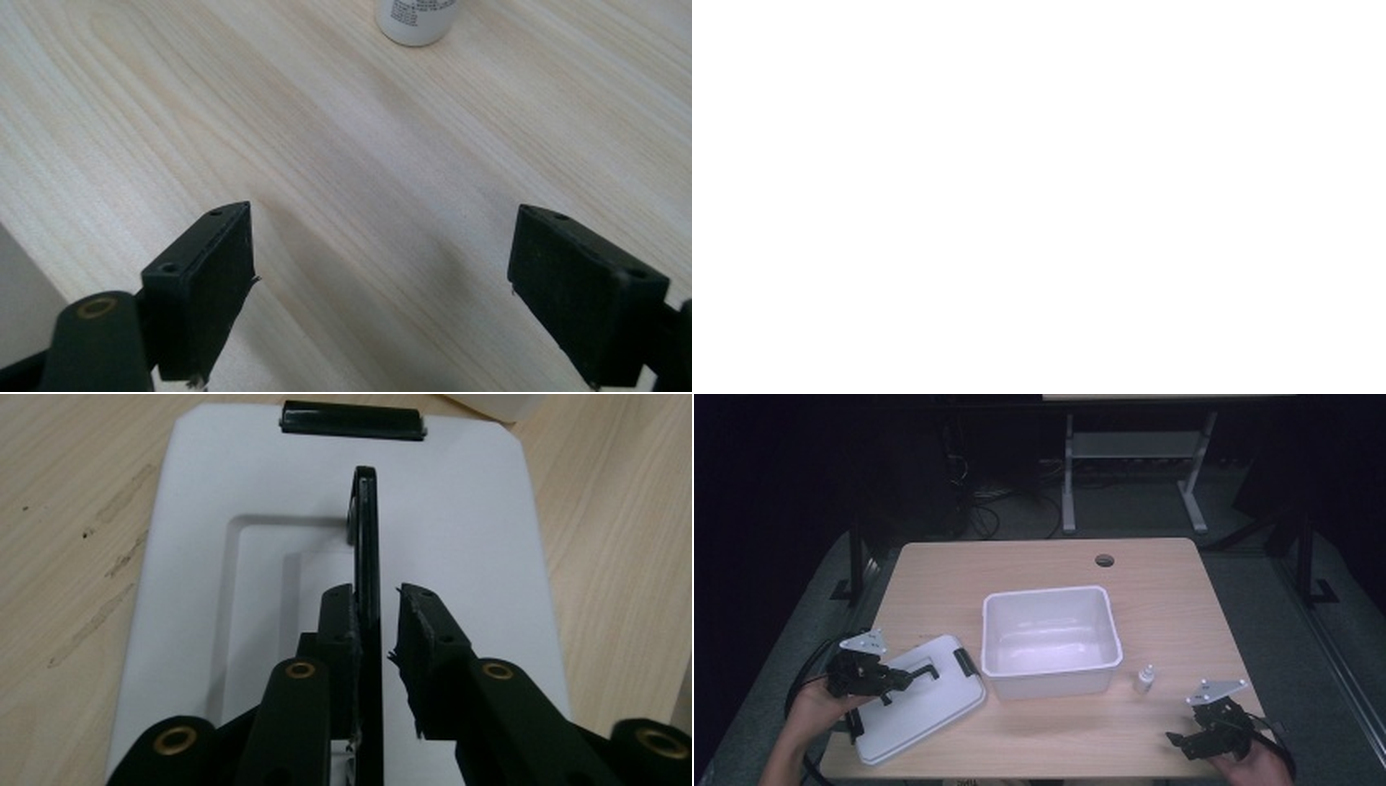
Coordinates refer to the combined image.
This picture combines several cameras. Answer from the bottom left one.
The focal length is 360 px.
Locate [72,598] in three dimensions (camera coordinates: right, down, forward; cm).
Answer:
(-12.8, 0.4, 16.4)

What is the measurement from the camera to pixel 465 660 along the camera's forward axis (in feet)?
0.247

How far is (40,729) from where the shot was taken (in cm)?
14.8

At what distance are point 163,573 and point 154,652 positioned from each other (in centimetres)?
3.3

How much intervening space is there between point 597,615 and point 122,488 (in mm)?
255

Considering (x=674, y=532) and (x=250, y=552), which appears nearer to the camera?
(x=250, y=552)

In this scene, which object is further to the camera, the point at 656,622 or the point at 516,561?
the point at 656,622

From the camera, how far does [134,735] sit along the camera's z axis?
127 millimetres

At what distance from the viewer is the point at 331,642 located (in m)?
0.077

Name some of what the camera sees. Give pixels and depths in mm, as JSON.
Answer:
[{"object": "black clip", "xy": [351, 419], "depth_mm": 171}]

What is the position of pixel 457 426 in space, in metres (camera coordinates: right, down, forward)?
(0.057, -0.083, 0.179)

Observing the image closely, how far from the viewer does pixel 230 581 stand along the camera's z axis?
0.495ft

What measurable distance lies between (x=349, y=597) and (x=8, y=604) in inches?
6.61

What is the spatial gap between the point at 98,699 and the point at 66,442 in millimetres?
137

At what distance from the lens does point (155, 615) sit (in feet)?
0.459

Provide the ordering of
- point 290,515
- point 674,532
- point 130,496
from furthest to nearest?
point 674,532 → point 130,496 → point 290,515

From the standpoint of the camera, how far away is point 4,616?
160 mm

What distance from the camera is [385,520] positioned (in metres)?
0.161
